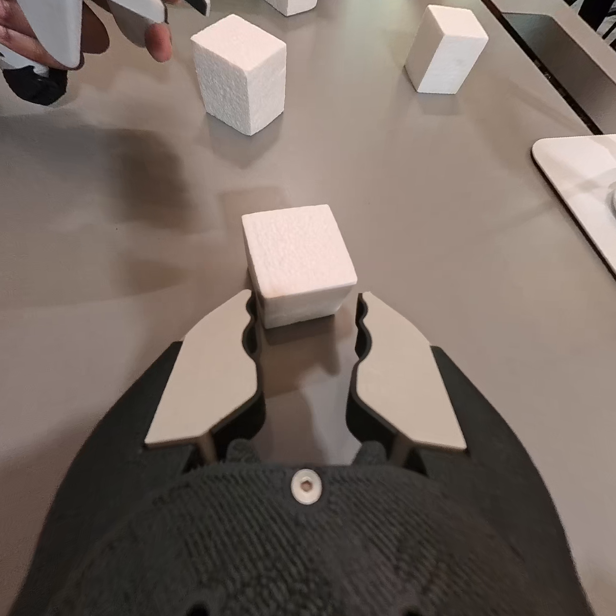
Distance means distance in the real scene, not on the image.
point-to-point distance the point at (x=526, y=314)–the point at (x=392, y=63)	30.5cm
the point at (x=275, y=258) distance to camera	12.6cm
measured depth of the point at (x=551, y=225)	23.5cm
